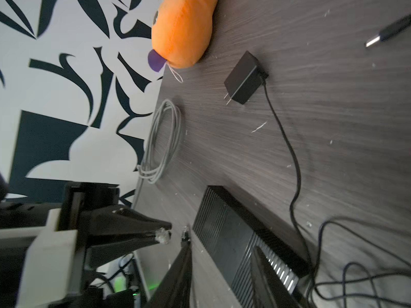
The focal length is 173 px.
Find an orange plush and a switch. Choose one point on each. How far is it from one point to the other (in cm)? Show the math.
Orange plush: at (182, 32), depth ≈ 28.0 cm
Switch: at (226, 235), depth ≈ 19.5 cm
Offset in the image plane ≈ 28.0 cm
Depth offset = 28.0 - 19.5 = 8.5 cm
Total distance = √(offset in the image plane² + depth offset²) = √(28.0² + 8.5²) = 29.3 cm
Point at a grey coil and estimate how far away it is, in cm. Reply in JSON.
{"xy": [162, 138], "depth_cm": 45.7}
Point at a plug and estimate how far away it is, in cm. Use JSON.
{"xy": [162, 236], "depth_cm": 19.3}
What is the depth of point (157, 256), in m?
0.371
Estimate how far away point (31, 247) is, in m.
0.097
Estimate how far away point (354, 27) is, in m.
0.152
